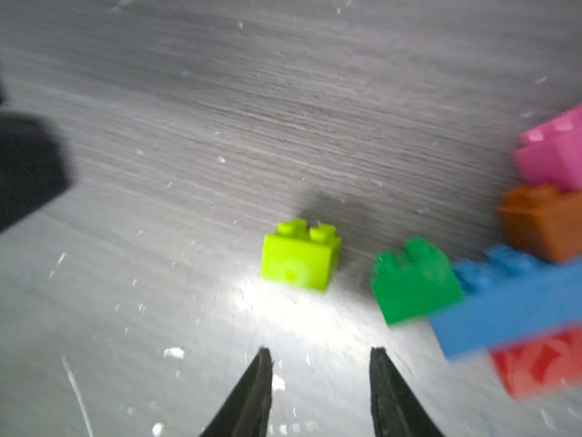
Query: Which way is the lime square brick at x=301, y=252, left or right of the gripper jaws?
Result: left
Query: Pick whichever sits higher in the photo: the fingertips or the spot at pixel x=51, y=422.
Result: the fingertips
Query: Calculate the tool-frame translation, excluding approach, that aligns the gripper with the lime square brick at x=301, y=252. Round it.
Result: 1 cm to the left, 3 cm up
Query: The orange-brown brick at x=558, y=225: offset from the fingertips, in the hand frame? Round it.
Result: 8 cm to the right, 5 cm up, 1 cm forward
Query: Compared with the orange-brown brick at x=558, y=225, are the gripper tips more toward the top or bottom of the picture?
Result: bottom
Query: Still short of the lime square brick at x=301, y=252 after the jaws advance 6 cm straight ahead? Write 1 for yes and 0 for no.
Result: 0
